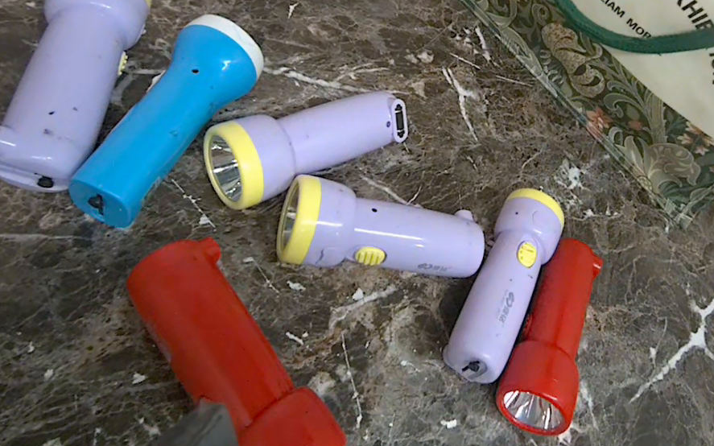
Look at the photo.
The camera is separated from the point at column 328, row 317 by 13.1 inches.
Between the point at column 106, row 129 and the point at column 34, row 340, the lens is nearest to the point at column 34, row 340.
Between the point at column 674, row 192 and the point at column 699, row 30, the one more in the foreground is the point at column 699, row 30.
